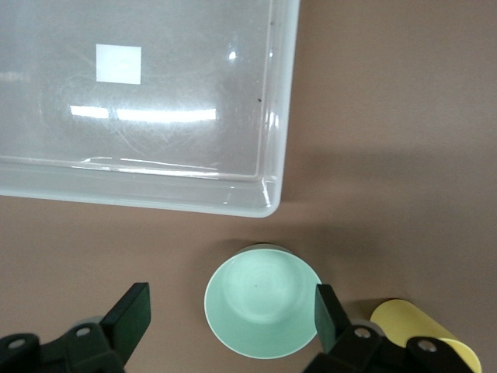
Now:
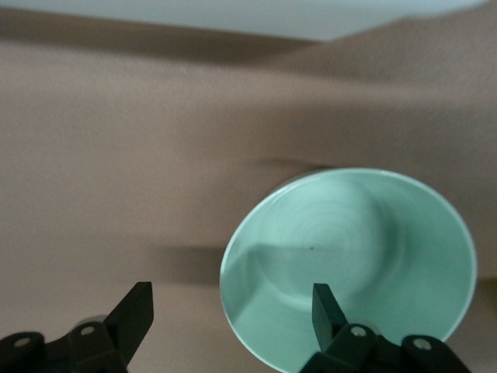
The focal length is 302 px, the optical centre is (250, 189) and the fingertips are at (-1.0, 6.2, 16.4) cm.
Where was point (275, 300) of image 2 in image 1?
[236, 315]
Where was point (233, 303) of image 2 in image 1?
[212, 316]
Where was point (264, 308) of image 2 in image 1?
[230, 320]
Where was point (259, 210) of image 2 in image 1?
[225, 265]
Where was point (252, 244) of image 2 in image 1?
[223, 283]
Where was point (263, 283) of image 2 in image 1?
[229, 305]
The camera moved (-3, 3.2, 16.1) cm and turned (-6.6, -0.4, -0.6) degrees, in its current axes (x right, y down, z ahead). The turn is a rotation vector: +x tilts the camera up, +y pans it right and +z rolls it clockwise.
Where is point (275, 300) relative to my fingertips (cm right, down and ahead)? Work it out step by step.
Same point in image 1: (236, 315)
Lens distortion: small
With the camera's turn undone = (236, 315) rotated by (6.6, 0.4, 0.6) degrees = (238, 276)
Disparity in x = 238 − 275 = -37 px
Pixels from centre = 238 − 250 = -12 px
Depth = (focal length × move right − pixels from centre × move ahead) / disparity = (302 × (-3) − (-12) × 16.1) / (-37) = (-906 − (-193.2)) / (-37) = -712.8 / (-37) = 19.3 cm
Right of the camera = (x − centre x) × depth / focal length = (275 − 250) × 19.3 / 302 = 1.6 cm
Down from the camera = (y − centre y) × depth / focal length = (300 − 189) × 19.3 / 302 = 7.1 cm
Offset = (right, down, depth) − fingertips = (1.6, 7.1, 19.3) − (-1.0, 6.2, 16.4) = (2.6, 0.9, 2.9) cm
Between the fingers? no
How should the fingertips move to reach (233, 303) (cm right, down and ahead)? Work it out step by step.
Same point in image 1: (212, 316)
Lens distortion: small
With the camera's turn undone = (212, 316) rotated by (6.6, 0.4, 0.6) degrees = (215, 276)
Disparity in y = 276 − 303 = -27 px
Pixels from centre = 276 − 189 = 87 px
Depth = (focal length × move down − pixels from centre × move ahead) / disparity = (302 × 3.2 − 87 × 16.1) / (-27) = (966.4 − 1400.7) / (-27) = -434.3 / (-27) = 16.1 cm
Right of the camera = (x − centre x) × depth / focal length = (233 − 250) × 16.1 / 302 = -0.9 cm
Down from the camera = (y − centre y) × depth / focal length = (303 − 189) × 16.1 / 302 = 6.1 cm
Offset = (right, down, depth) − fingertips = (-0.9, 6.1, 16.1) − (-1.0, 6.2, 16.4) = (0.1, -0.1, -0.3) cm
Between the fingers? yes
